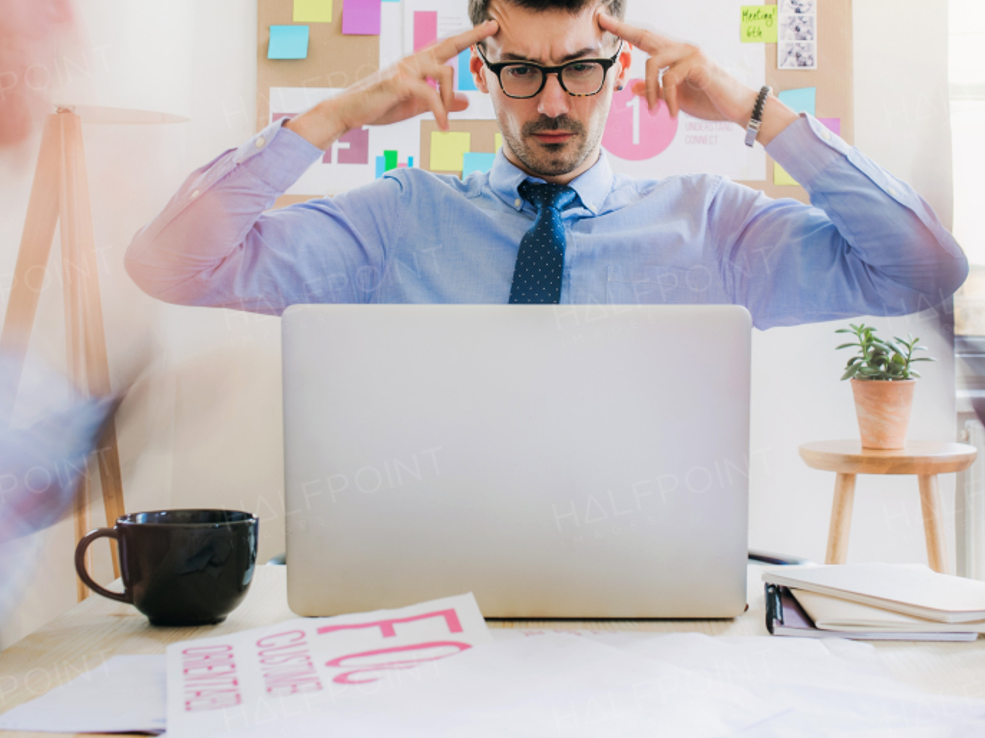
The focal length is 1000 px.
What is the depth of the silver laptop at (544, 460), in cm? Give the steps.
Edge pixels: (284, 460), (749, 460)
Actual span ≈ 35.1 cm
Apparent span = 749 − 284 = 465 px
Depth = focal length × actual span ÷ apparent span = 1000 × 35.1 ÷ 465 = 75.5 cm
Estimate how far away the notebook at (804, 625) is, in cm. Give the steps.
Edge pixels: (765, 603), (977, 638)
Actual span ≈ 15.9 cm
Apparent span = √((977 − 765)² + (638 − 603)²) = 215 px
Depth = focal length × actual span ÷ apparent span = 1000 × 15.9 ÷ 215 = 74.0 cm
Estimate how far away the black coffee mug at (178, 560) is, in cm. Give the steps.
Edge pixels: (74, 562), (256, 562)
Actual span ≈ 13.9 cm
Apparent span = 256 − 74 = 182 px
Depth = focal length × actual span ÷ apparent span = 1000 × 13.9 ÷ 182 = 76.4 cm
